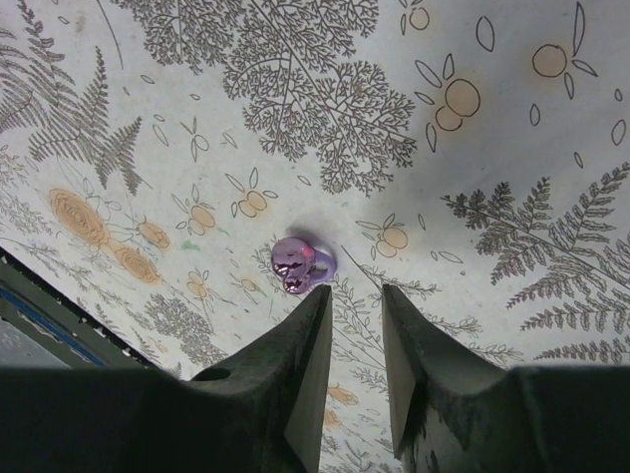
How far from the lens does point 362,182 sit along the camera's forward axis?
155 mm

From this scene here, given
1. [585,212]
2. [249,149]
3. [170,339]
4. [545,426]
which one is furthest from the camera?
[170,339]

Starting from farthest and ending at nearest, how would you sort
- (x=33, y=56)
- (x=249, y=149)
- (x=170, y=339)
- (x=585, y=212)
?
(x=170, y=339) → (x=33, y=56) → (x=249, y=149) → (x=585, y=212)

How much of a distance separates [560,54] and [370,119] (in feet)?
0.187

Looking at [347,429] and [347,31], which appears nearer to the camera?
[347,31]

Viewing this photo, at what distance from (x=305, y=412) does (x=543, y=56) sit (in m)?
0.102

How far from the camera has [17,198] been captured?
27.9 cm

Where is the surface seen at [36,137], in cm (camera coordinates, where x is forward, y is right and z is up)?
(22.9, -13.8, 4.9)

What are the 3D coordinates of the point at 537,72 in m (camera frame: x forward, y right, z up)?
(0.107, 0.058, 0.043)

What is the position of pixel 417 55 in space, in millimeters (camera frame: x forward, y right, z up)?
(119, 29, 51)

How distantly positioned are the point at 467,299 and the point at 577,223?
5.4 cm

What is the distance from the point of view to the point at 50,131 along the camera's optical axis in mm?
220

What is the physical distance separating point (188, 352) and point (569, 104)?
0.927ft

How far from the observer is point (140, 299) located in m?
0.295

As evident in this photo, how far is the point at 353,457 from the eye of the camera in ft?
1.003

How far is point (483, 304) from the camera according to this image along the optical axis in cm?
16.4

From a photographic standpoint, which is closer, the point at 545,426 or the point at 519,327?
the point at 545,426

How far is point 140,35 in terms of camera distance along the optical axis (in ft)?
0.523

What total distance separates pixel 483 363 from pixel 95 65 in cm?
18.0

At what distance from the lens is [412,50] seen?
11.9cm

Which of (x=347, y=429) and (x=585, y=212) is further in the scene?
(x=347, y=429)

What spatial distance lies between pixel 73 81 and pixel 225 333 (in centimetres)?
15.6

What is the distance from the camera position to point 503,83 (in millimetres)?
113
